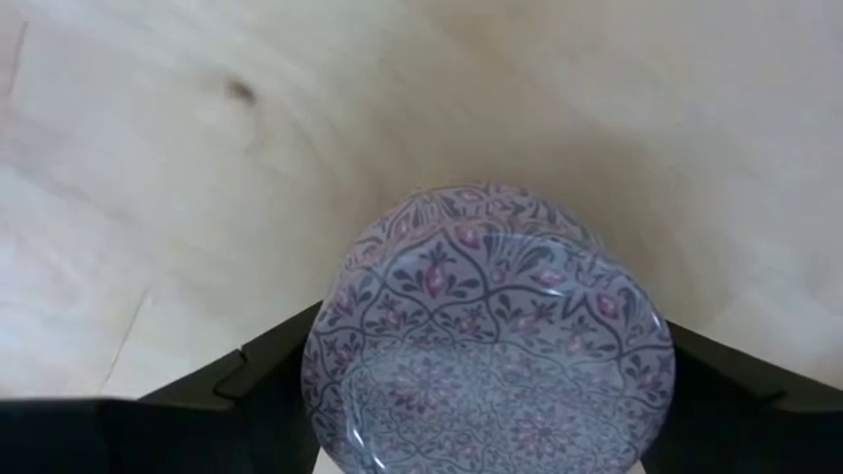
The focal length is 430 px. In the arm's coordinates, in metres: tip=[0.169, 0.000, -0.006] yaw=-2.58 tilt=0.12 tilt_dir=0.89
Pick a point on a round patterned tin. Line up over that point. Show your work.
Round patterned tin: at (488, 328)
Spot straight below the gripper: (467, 312)
Gap right in the image ≈ 0.003 m
Gap up in the image ≈ 0.023 m, ignoring height (the point only appears below the landing spot because of the viewpoint)
Image right, in the arm's axes = (cos(yaw), sin(yaw)) = (cos(-2.58), sin(-2.58)) = (-0.846, -0.533)
Image up, in the arm's axes = (-sin(yaw), cos(yaw)) = (0.533, -0.846)
Move = gap right · image right + gap up · image up = 0.003 · (-0.846, -0.533) + 0.023 · (0.533, -0.846) = (0.010, -0.021) m
New position = tip + move = (0.169, 0.000) + (0.010, -0.021) = (0.179, -0.021) m
Length of the move = √(0.010² + (-0.021)²) = 0.023 m
Lined up already (within 0.02 m)? 0.023 ≥ 0.02, so no
